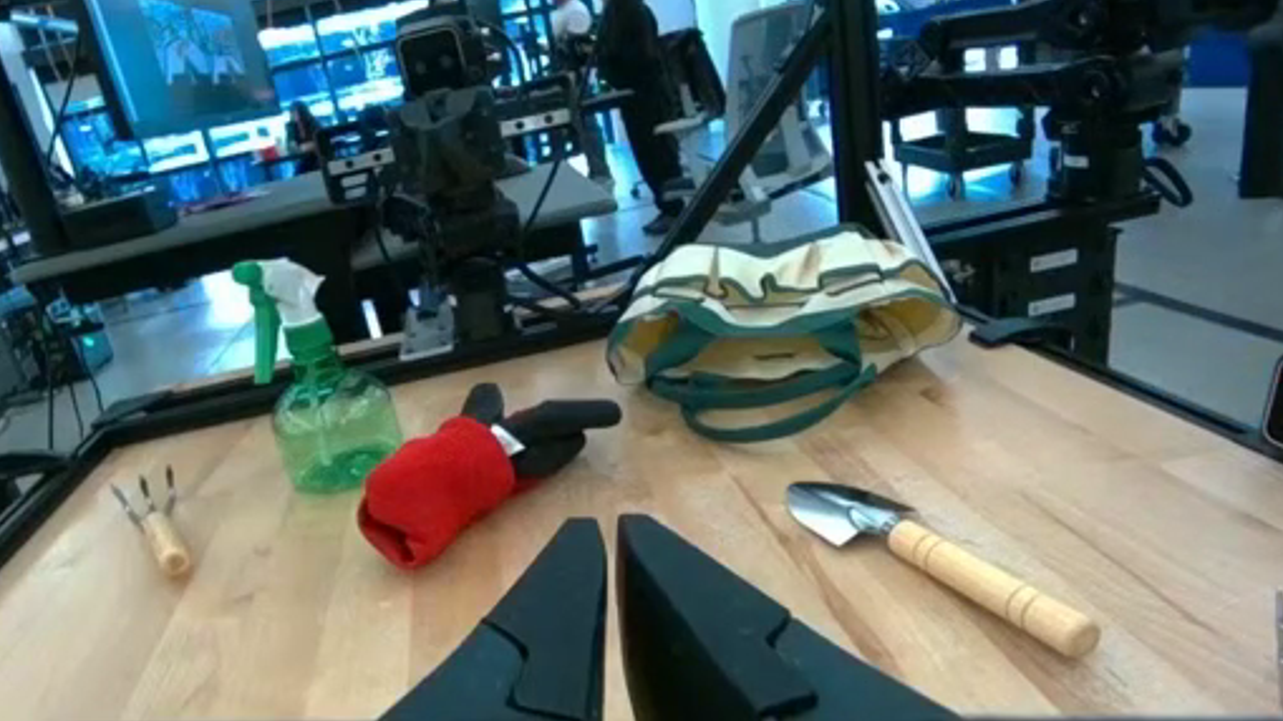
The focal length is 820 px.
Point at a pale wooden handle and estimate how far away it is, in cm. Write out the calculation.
Position in the image: (1057, 623)
Endpoints: (892, 530), (1093, 645)
Span in the image = sqrt((1093 - 892)^2 + (645 - 530)^2) = 232 px
Real span: about 9.0 cm
Distance = focal length * real span / span in the image = 820 * 9.0 / 232 = 31.8 cm
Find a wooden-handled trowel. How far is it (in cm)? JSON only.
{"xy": [838, 510], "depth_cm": 41.2}
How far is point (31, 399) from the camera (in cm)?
431.5
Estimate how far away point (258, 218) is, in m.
1.045
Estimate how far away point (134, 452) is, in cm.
73.4
